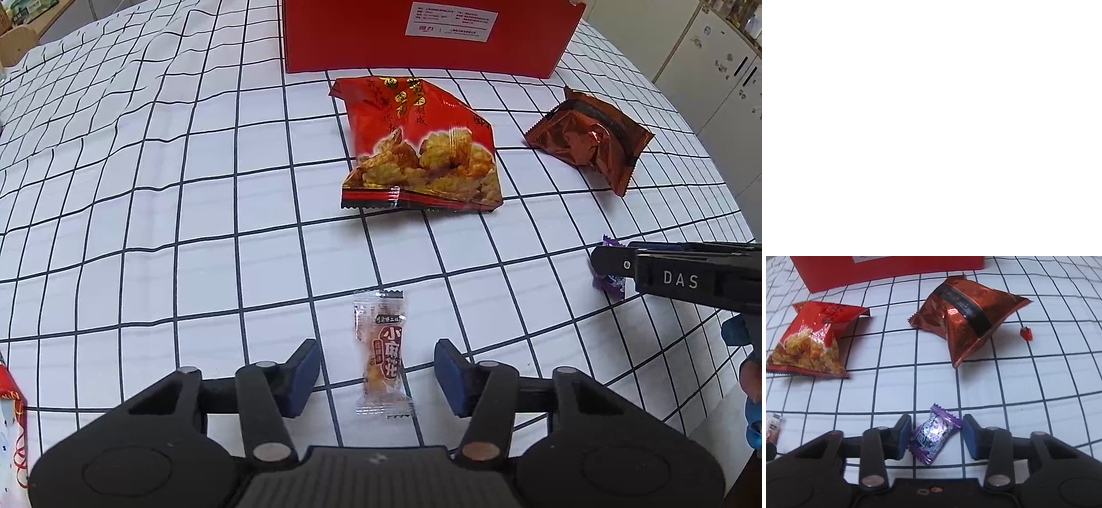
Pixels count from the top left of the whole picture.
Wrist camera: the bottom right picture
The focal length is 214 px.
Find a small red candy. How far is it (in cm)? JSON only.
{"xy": [1026, 333], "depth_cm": 20.6}
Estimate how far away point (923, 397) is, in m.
0.185
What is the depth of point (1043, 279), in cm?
25.8
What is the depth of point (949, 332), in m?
0.170
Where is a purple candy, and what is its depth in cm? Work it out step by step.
Position in the image: (934, 433)
Edges: (920, 424), (945, 444)
Span in the image = √((945 - 920)² + (444 - 424)²) = 32 px
Physical span ≈ 2.3 cm
Distance = focal length · physical span / span in the image = 214 · 2.3 / 32 = 15.4 cm
